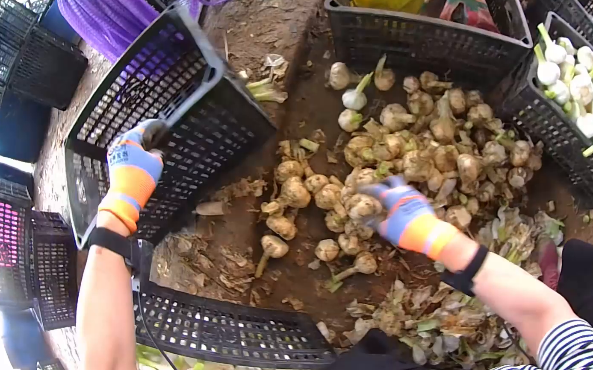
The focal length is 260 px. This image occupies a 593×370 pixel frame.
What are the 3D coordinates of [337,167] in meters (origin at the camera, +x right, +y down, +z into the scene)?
(0.095, -0.041, 0.609)

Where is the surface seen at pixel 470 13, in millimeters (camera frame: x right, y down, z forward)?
(345, -362, 368)

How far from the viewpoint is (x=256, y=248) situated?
601 millimetres

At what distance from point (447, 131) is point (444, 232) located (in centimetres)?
27.2

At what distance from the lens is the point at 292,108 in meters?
0.631

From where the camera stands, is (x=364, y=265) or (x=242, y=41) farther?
(x=242, y=41)

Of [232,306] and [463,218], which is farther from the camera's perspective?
[232,306]

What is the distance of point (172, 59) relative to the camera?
19.88 inches

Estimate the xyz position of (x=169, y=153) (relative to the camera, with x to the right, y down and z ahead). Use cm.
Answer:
(-20.2, -4.6, 37.7)

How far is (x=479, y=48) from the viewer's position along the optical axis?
0.396 meters

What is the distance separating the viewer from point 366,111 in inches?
23.34

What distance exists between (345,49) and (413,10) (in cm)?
18.7

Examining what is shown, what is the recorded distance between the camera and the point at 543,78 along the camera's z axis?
0.997ft

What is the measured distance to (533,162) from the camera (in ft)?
1.424

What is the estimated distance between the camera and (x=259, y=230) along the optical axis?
2.004 feet

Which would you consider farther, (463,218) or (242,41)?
(242,41)

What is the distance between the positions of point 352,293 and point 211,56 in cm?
56.9

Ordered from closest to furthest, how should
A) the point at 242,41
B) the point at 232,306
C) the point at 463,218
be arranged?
1. the point at 463,218
2. the point at 232,306
3. the point at 242,41

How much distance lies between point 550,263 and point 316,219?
0.610m

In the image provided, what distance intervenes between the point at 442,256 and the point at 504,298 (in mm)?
110

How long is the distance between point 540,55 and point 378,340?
0.652m

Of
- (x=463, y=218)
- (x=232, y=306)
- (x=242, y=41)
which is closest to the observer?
(x=463, y=218)

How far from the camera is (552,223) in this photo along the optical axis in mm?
434
